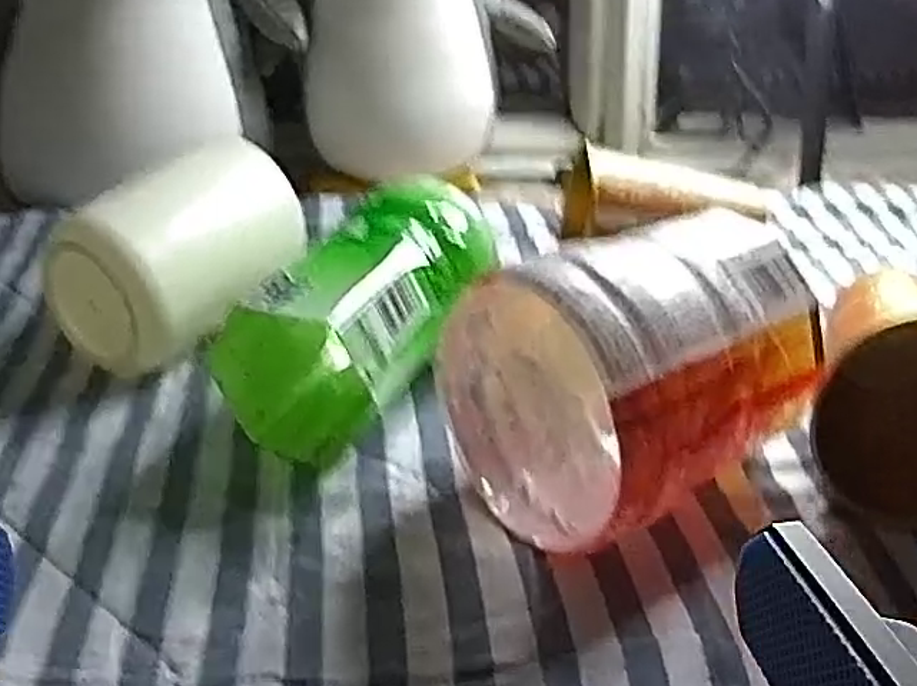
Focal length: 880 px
Width-wise, the green bottle seen at (359, 316) comes in at 5.6 centimeters.
The vector from the green bottle seen at (359, 316) to the white container seen at (173, 259) has a length of 9.1 centimeters.
Of the white container seen at (173, 259) and the green bottle seen at (359, 316), the lower depth value goes to the green bottle.
